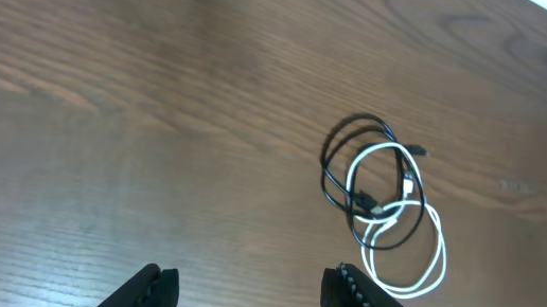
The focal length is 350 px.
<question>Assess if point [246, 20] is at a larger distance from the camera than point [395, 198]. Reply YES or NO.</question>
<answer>NO</answer>
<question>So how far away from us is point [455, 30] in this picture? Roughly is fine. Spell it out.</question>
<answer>Five hundred seventeen millimetres</answer>
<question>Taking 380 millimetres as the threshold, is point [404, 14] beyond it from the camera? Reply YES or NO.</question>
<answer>YES</answer>
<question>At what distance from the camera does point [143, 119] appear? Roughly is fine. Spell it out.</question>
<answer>Three hundred thirty-five millimetres</answer>
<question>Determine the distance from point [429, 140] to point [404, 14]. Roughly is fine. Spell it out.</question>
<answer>One hundred seventy-four millimetres</answer>
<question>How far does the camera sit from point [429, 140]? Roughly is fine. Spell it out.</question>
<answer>Four hundred eighty-two millimetres</answer>
